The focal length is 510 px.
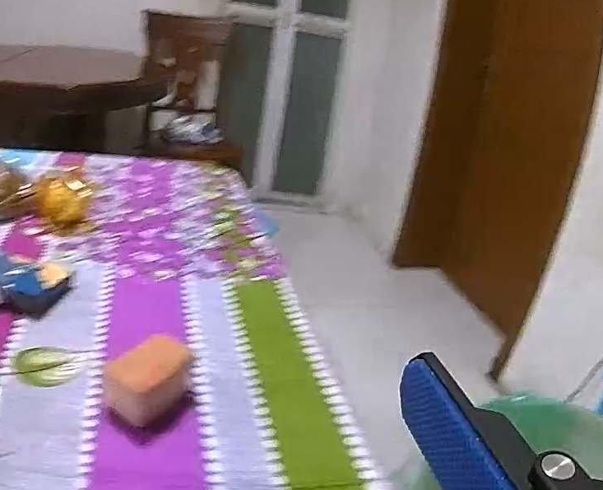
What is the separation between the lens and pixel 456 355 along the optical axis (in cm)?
174.5

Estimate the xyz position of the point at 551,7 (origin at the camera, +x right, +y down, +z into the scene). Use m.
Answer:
(0.986, -0.845, 1.591)

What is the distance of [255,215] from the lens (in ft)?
1.887

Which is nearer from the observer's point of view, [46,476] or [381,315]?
[46,476]

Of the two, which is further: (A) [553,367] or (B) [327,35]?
(B) [327,35]

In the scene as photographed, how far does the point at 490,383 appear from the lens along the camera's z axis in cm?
161.6

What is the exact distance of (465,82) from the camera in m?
2.023

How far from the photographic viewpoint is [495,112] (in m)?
1.970

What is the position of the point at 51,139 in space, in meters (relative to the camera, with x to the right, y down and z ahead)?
(-0.766, -0.326, 1.406)

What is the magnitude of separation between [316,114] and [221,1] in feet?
2.540

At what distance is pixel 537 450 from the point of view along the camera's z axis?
350mm

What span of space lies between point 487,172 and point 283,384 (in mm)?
1943

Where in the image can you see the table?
(168, 485)

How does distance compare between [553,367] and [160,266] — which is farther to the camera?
[553,367]

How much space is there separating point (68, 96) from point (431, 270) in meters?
1.798

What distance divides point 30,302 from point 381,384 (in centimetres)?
134.8

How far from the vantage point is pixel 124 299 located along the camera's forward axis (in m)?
0.360

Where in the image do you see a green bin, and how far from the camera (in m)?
[579, 444], 0.339 m

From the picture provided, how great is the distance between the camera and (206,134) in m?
2.068
